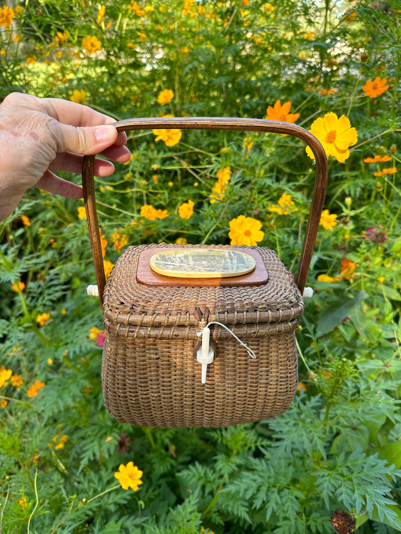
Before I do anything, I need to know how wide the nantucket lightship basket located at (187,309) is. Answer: 16.5 cm
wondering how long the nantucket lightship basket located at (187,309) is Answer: 25.9 cm
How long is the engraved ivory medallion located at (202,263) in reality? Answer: 9.3 cm
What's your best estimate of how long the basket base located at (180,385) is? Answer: 16.3 cm
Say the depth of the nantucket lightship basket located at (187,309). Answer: 33.5 cm
